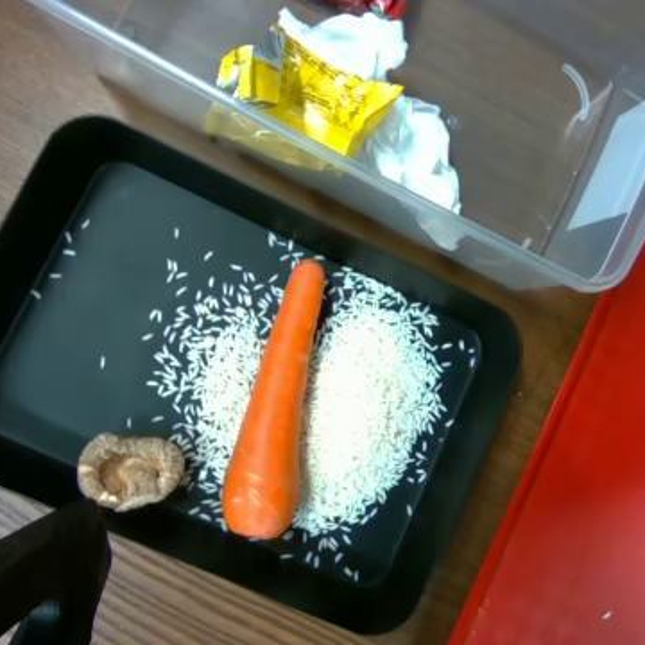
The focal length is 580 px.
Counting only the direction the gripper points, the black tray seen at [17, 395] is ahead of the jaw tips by 193 millimetres.
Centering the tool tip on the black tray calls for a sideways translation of 204 millimetres left.
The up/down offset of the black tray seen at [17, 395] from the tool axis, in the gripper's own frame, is 100 millimetres down.
